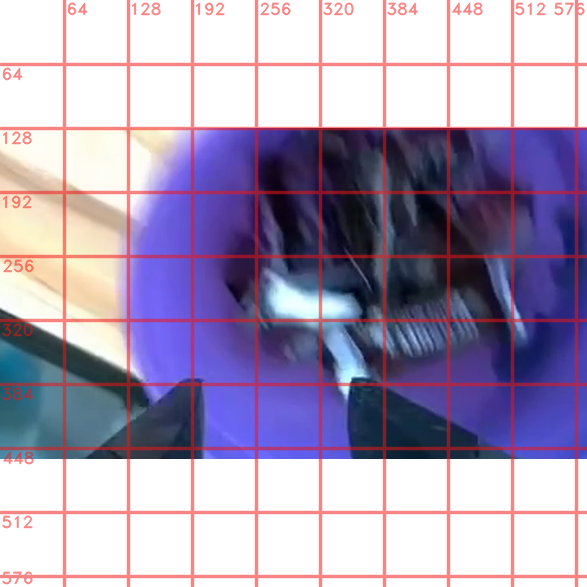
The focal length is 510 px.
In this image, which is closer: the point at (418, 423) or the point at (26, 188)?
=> Measured from the camera, the closer of the point at (418, 423) and the point at (26, 188) is the point at (418, 423).
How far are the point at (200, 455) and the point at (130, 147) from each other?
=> The point at (200, 455) and the point at (130, 147) are 0.190 metres apart.
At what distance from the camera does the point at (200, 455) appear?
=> The point at (200, 455) appears at a camera distance of 0.094 metres.
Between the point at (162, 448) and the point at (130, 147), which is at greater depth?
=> Measured from the camera, the farther of the point at (162, 448) and the point at (130, 147) is the point at (130, 147).
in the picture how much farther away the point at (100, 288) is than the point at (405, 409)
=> The difference in camera distance, the point at (100, 288) minus the point at (405, 409), is 0.189 metres.
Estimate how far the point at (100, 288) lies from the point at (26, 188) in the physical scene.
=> distance from the point at (26, 188) to the point at (100, 288) is roughly 0.065 metres
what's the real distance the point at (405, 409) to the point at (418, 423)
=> distance from the point at (405, 409) to the point at (418, 423) is roughly 0.007 metres
